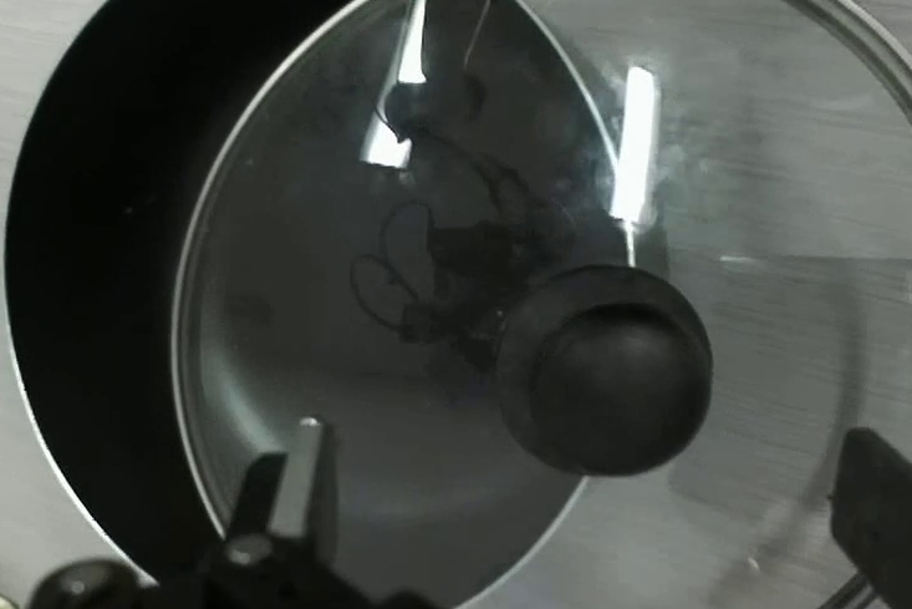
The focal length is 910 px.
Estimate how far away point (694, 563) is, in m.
0.363
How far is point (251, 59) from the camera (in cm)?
38.1
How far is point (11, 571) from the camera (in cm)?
52.6
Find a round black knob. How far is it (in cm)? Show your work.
Location: (605, 355)
Edges: (497, 371), (711, 371)
Span in the image = 711 - 497 = 214 px
True span: about 5.5 cm
Depth = focal length * true span / span in the image = 910 * 5.5 / 214 = 23.4 cm
